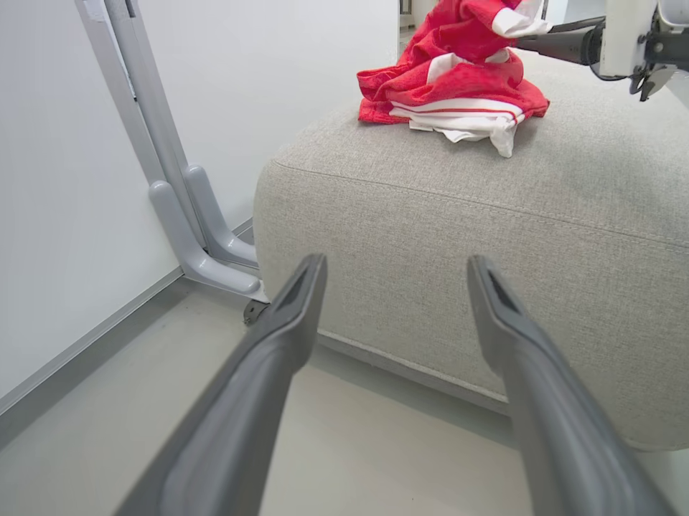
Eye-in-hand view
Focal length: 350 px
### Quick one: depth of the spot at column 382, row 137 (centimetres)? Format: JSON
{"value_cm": 37}

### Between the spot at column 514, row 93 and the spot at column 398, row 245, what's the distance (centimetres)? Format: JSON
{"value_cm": 18}

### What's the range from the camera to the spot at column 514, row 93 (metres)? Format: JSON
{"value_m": 0.31}

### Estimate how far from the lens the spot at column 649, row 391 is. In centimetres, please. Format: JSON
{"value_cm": 27}

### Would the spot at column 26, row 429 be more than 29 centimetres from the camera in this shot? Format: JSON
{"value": true}

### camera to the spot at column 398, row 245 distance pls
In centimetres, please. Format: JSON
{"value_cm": 33}

